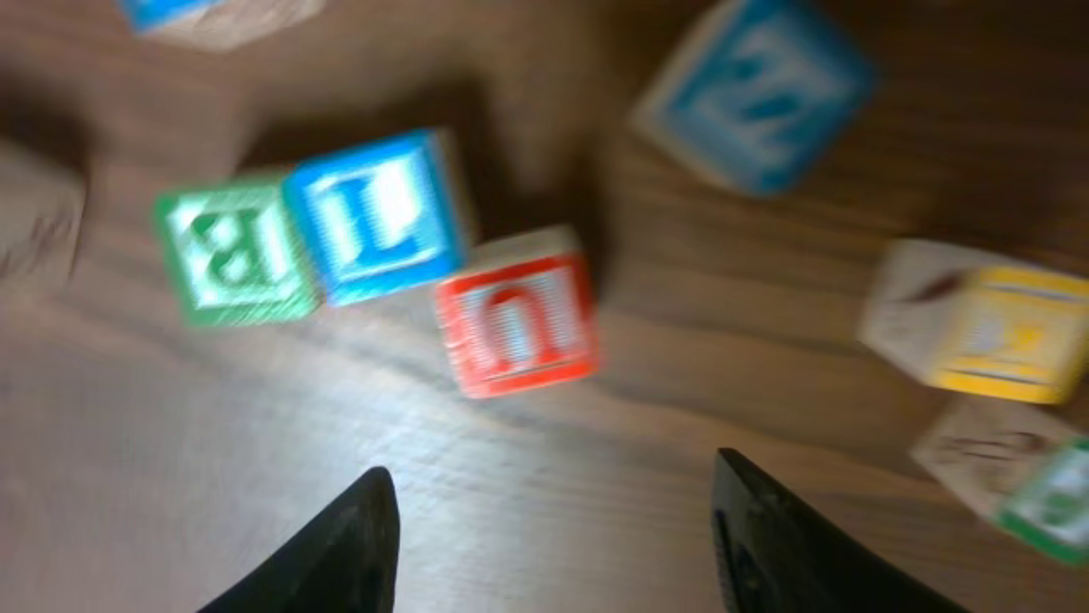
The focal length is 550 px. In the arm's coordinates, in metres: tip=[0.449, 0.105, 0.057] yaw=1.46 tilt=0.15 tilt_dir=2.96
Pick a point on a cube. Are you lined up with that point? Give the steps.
Cube: pixel (516, 320)
Going straight down, the gripper lands at: (537, 362)
Error right in the picture ≈ -0.005 m
Error up in the picture ≈ 0.021 m
Picture right, in the arm's axes = (cos(yaw), sin(yaw)) = (cos(1.46), sin(1.46)) = (0.111, 0.994)
Picture up, in the arm's axes = (-sin(yaw), cos(yaw)) = (-0.994, 0.111)
Move = error right · picture right + error up · picture up = -0.005 · (0.111, 0.994) + 0.021 · (-0.994, 0.111) = (-0.021, -0.003) m
Goal = tip + move = (0.449, 0.105) + (-0.021, -0.003) = (0.428, 0.102) m
Distance to move = √((-0.021)² + (-0.003)²) = 0.021 m
Lined up (within 0.02 m)? 0.021 ≥ 0.02, so no
